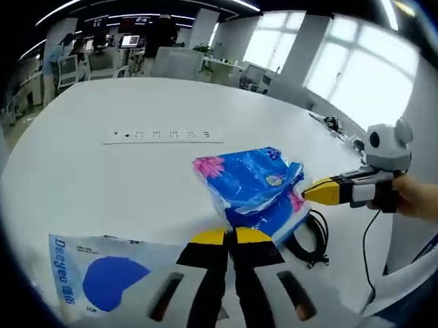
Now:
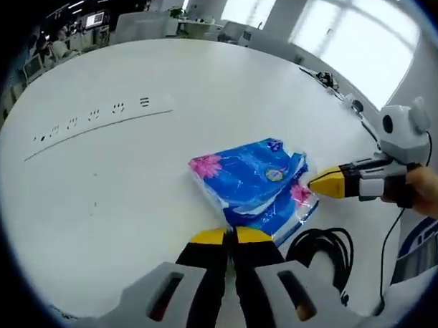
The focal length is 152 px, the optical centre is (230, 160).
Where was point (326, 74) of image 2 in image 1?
[333, 119]
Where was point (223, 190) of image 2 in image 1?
moved
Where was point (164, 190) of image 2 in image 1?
hidden
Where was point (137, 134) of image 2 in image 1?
[206, 152]
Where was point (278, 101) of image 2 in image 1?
[285, 143]
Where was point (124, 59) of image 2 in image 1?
[177, 97]
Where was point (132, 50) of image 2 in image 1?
[180, 89]
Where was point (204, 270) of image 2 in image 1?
on the gripper
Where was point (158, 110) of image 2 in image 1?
[215, 141]
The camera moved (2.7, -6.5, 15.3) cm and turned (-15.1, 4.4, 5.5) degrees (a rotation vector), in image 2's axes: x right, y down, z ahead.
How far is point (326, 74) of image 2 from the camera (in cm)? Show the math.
Match in image 1: (333, 119)
Lens distortion: too large to triangulate
Estimated depth ~ 92.4 cm
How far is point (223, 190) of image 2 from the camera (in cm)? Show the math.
Match in image 1: it moved, so can't triangulate
Estimated depth ~ 11.9 cm
